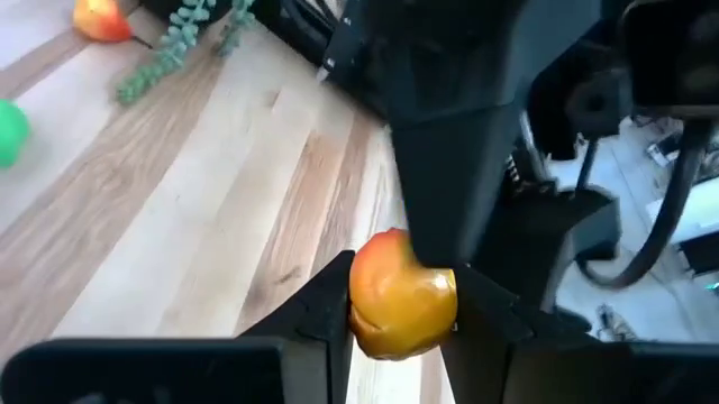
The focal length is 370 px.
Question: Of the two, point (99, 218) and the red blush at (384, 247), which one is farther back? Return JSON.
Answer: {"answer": "point (99, 218)"}

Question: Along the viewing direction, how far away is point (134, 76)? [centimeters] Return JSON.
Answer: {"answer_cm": 27}

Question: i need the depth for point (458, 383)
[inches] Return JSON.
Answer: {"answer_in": 3}

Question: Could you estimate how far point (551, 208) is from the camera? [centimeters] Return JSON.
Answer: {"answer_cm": 14}

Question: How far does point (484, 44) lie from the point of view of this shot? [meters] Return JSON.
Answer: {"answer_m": 0.08}

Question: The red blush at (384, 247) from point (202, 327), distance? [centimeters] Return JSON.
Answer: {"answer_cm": 20}

